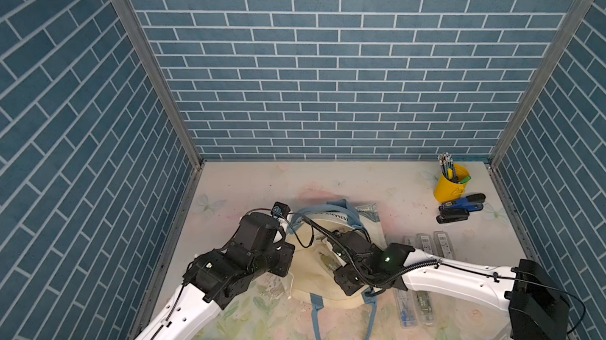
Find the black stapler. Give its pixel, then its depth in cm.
(447, 215), 104.8 cm
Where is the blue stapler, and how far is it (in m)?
(474, 202), 1.072 m
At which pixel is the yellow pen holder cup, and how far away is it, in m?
(446, 191), 1.046 m
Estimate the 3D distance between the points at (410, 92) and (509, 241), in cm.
59.1
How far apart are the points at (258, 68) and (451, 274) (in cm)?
82.1
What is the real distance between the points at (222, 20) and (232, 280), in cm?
74.2
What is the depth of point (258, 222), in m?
0.539
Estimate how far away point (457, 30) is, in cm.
89.8
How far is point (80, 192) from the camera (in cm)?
70.4
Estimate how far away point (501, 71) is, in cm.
99.7
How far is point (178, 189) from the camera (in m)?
1.153
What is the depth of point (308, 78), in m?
1.008
